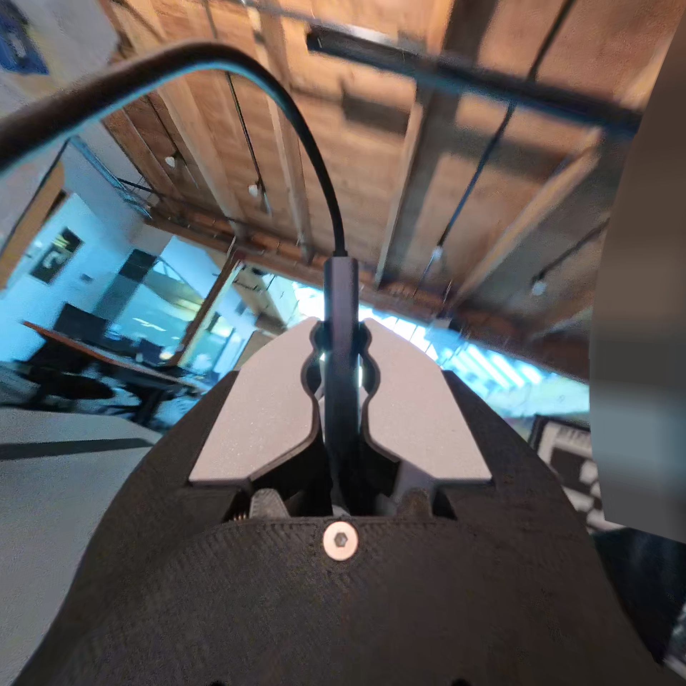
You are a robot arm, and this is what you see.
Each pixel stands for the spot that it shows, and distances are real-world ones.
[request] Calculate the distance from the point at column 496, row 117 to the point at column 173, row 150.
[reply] 4.0 metres
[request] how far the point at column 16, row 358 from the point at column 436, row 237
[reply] 6.0 metres
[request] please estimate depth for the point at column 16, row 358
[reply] 4.1 metres
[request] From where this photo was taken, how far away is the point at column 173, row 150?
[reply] 4.0 metres
